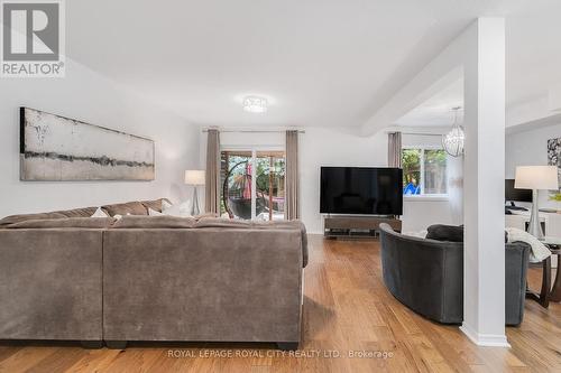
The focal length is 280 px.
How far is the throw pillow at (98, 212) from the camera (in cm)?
318.2
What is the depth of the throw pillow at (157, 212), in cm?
389.3
